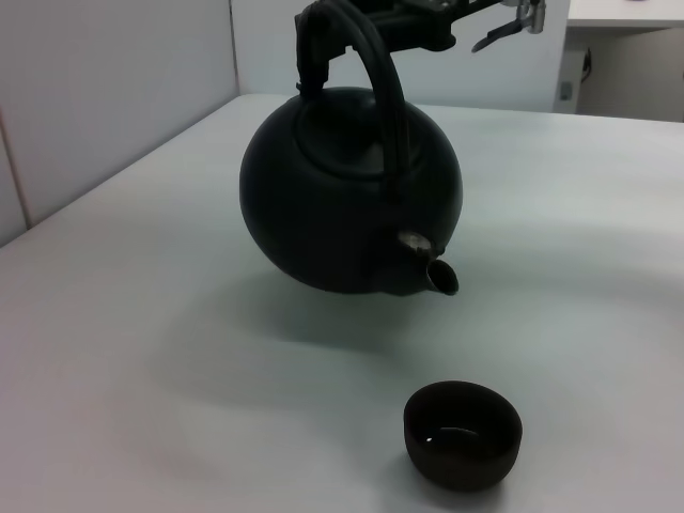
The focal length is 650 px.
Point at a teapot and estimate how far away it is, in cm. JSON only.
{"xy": [347, 192], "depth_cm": 32.7}
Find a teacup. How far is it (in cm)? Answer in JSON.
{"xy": [462, 433], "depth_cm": 31.7}
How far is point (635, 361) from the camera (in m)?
0.367
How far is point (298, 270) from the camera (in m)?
0.354
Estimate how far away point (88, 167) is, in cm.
58.8
